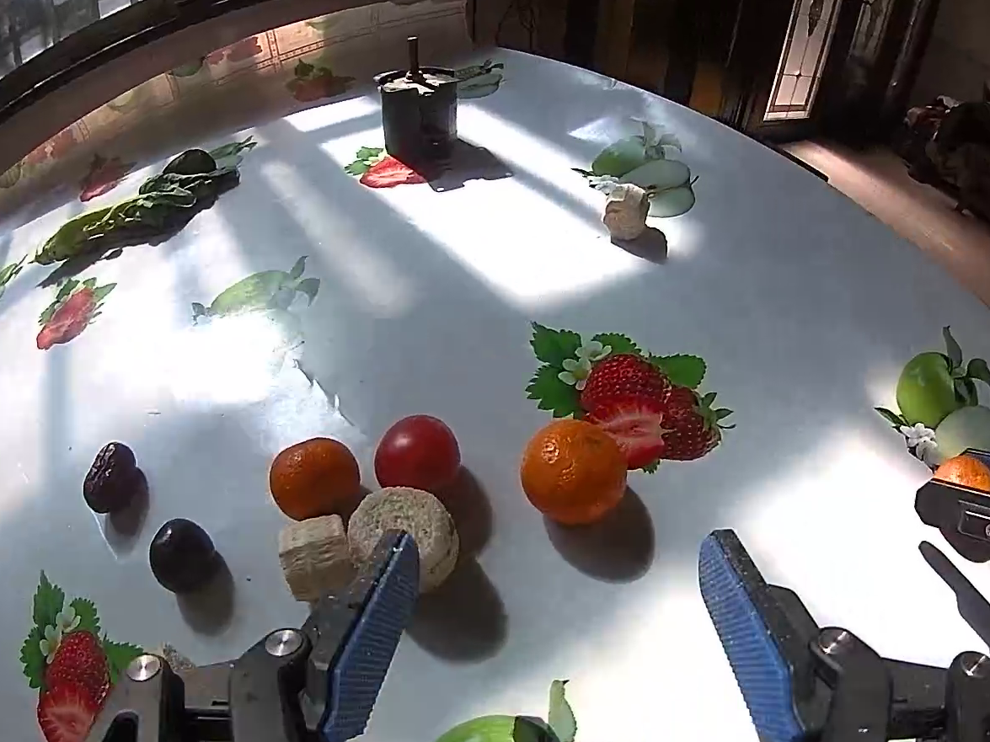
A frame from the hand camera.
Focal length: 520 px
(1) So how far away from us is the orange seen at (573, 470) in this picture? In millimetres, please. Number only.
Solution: 159
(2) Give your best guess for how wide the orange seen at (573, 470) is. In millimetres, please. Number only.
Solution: 34
